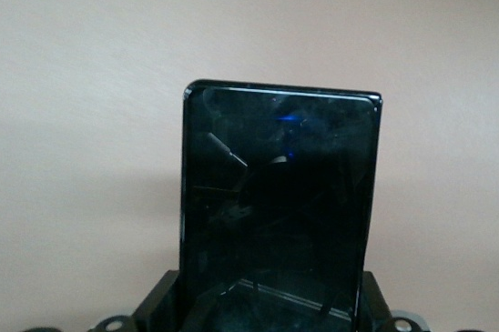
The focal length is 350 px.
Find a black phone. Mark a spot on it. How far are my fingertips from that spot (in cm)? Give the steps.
Where the fingertips would meet: pixel (269, 284), depth ≈ 16.4 cm
Black phone: pixel (280, 158), depth ≈ 12.9 cm
Ahead = object depth − fingertip depth = 12.9 − 16.4 = -3.5 cm
Right of the fingertips ≈ 0.6 cm
Down from the fingertips ≈ -6.0 cm
Total distance = √(ahead² + right² + down²) = √((-3.5)² + 0.6² + (-6.0)²) = 7.0 cm
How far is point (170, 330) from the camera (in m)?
0.138
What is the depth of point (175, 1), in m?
0.268
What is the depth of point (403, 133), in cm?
32.3
